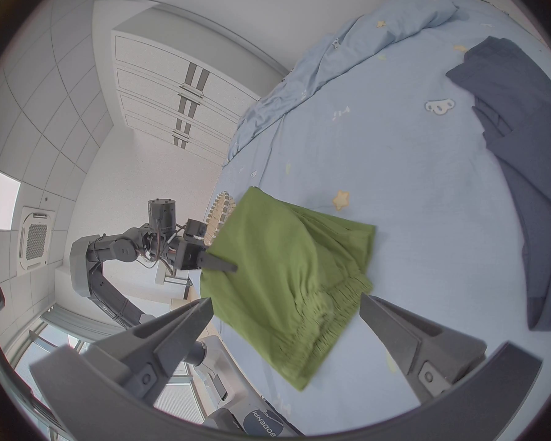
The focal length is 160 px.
| point (168, 222) to point (155, 337) depth separation | 0.235 m |
| front-most of point (387, 259), point (267, 247) | Point (387, 259) |
| point (259, 120) camera depth | 0.774 m |
| point (321, 228) distance from lens | 0.221 m |
| depth to point (269, 291) | 0.239 m |
